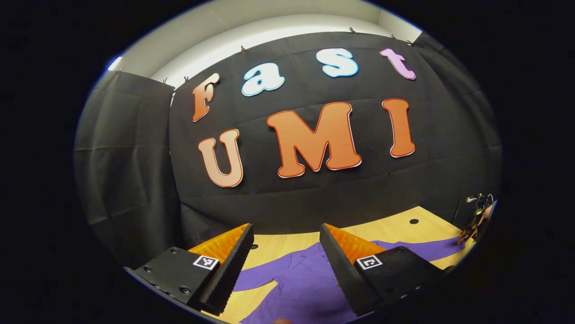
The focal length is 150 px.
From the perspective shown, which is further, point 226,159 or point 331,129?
point 226,159

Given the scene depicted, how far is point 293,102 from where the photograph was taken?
2.083 ft

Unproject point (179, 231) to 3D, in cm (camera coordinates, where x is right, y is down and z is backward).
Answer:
(-80.3, 56.3, -72.2)

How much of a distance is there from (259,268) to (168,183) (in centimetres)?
88.7

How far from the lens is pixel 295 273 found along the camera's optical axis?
40.1cm

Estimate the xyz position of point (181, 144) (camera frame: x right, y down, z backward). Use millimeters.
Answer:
(-770, -167, -832)

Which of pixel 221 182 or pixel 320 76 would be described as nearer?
pixel 320 76

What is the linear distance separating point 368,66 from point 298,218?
1.023 m

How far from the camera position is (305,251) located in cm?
55.4

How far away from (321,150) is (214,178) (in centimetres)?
63.6

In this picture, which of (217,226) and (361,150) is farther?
(217,226)

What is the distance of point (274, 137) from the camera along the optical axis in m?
0.675

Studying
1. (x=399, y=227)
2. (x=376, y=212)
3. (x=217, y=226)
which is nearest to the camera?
(x=399, y=227)

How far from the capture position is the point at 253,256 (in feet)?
1.873

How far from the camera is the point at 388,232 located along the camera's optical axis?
1.668 feet

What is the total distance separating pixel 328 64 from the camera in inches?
22.04

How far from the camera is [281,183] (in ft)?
2.326

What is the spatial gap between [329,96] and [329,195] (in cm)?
54.8

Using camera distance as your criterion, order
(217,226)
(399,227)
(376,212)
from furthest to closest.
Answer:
(217,226) → (376,212) → (399,227)

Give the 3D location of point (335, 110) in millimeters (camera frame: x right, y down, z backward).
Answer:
(215, -276, -581)

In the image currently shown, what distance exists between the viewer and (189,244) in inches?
29.87

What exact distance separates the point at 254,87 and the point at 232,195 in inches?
27.74

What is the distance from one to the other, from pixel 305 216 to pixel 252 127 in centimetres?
59.6
